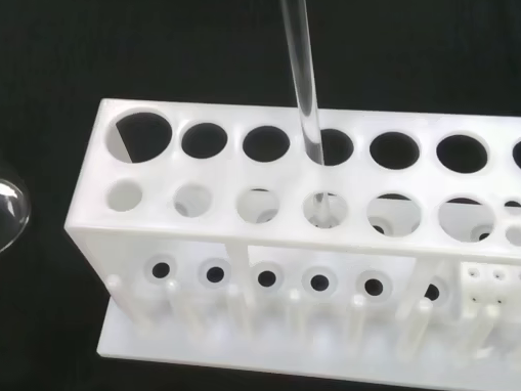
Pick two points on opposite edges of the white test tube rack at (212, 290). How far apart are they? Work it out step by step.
Actual size ≈ 13.2 cm
Edge pixels: (315, 376), (327, 109)
Size in pixels = √((327 − 315)² + (376 − 109)²) = 267 px
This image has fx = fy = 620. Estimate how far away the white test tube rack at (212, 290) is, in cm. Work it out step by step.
Distance from the camera = focal length × actual size ÷ size in pixels = 620 × 13.2 ÷ 267 = 30.7 cm
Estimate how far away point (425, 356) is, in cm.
31.0
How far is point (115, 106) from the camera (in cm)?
29.8
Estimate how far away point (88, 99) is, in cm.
41.3
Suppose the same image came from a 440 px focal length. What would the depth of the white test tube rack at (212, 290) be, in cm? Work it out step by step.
Distance from the camera = focal length × actual size ÷ size in pixels = 440 × 13.2 ÷ 267 = 21.8 cm
